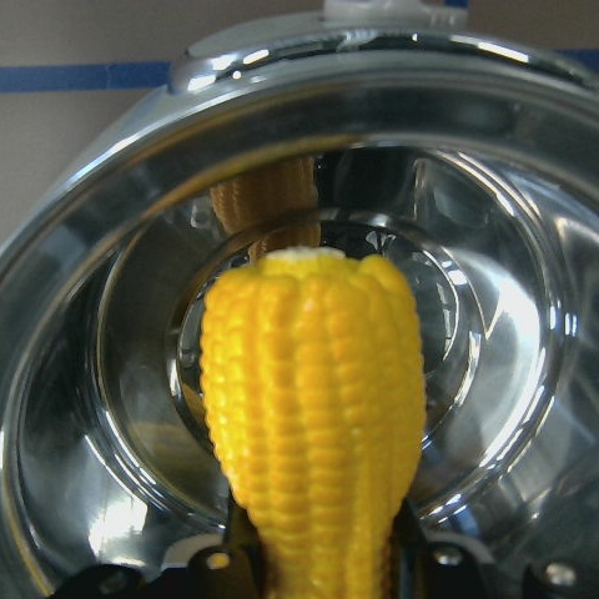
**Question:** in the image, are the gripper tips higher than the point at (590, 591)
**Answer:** yes

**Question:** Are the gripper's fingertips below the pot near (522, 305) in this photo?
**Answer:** yes

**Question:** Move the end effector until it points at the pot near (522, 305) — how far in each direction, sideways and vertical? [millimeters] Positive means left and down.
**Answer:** -90, -48

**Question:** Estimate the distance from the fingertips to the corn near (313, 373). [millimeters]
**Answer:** 58

